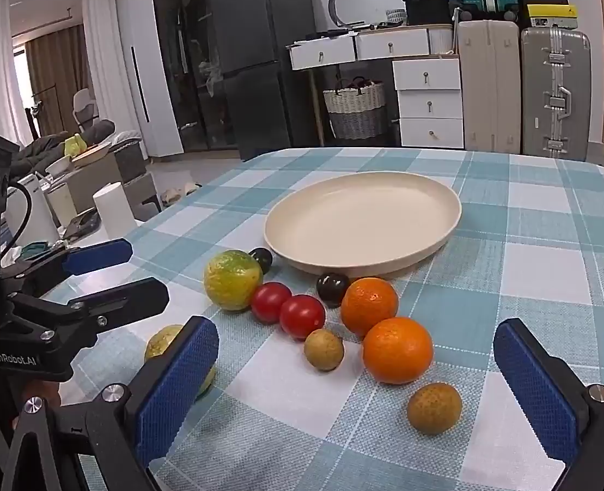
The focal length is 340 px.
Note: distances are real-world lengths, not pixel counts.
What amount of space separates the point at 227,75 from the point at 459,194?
7.043ft

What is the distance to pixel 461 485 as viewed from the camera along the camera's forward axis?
0.381ft

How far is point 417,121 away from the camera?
1.641m

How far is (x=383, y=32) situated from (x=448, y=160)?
1.371 metres

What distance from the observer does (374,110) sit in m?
1.786

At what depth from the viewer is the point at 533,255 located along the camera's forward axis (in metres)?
0.240

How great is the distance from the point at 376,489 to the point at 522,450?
77 mm

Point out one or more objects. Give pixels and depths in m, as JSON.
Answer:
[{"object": "yellow-green guava", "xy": [233, 279], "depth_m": 0.250}, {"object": "cream plate", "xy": [319, 202], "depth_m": 0.412}]

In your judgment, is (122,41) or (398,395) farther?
(122,41)

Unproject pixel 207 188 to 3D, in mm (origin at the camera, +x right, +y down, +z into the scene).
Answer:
(-175, -100, 587)

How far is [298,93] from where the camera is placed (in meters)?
1.968

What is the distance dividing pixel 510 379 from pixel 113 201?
75.0 centimetres

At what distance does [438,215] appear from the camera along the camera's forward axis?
0.322m

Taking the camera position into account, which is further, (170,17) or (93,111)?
(93,111)

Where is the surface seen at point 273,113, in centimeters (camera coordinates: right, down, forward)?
(-20.4, -84.0, 202.5)

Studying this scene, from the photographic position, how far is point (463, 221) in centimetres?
31.4

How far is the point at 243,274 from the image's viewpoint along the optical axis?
0.827 feet

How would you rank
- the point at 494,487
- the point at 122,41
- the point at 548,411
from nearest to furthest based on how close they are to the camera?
the point at 548,411
the point at 494,487
the point at 122,41
